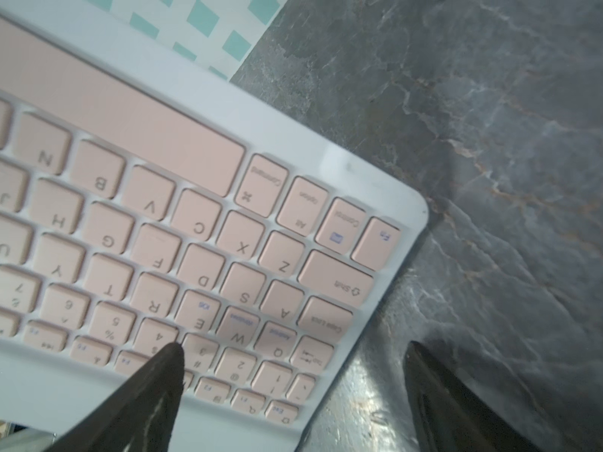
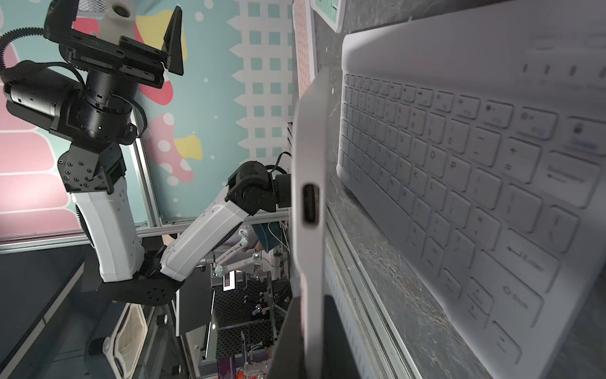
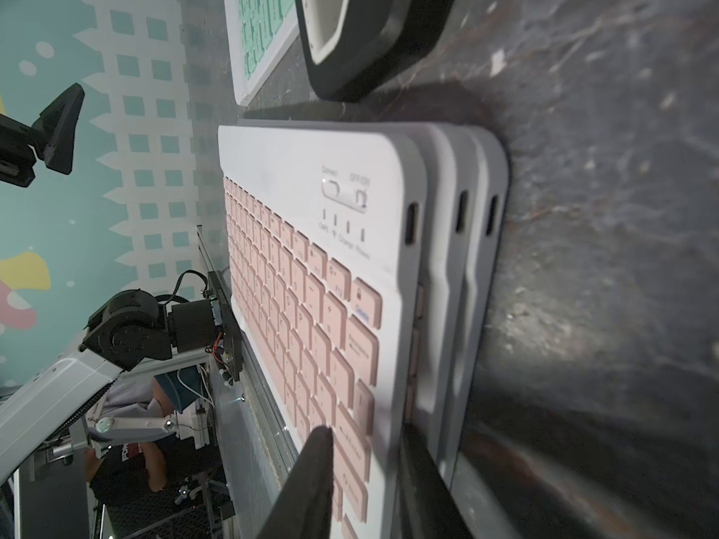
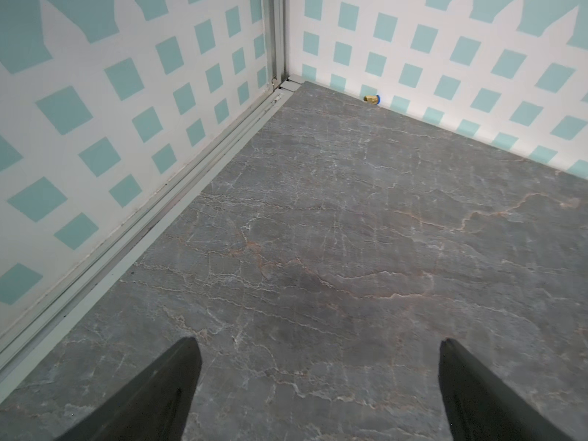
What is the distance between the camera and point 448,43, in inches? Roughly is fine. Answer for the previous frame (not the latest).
3 inches.

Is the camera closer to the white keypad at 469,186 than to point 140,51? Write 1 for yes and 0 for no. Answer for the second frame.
1

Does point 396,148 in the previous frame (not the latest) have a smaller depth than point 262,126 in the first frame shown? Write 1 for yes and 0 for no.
1

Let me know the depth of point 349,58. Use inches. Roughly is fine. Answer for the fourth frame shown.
18 inches.

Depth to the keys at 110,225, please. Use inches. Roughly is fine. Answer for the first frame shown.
4 inches.

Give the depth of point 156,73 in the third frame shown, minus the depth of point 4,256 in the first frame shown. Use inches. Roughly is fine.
20 inches.

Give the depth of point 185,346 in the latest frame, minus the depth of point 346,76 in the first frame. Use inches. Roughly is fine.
-2 inches.

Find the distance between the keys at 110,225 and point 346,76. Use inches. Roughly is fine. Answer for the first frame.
6 inches.

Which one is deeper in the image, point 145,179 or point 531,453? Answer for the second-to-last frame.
Point 145,179.

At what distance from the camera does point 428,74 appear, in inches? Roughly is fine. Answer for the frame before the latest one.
4 inches.

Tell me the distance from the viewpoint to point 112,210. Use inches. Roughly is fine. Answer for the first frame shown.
4 inches.

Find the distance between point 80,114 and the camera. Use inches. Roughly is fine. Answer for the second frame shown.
15 inches.

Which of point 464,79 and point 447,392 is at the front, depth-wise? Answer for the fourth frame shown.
Point 447,392.

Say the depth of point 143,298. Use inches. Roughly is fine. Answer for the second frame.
20 inches.

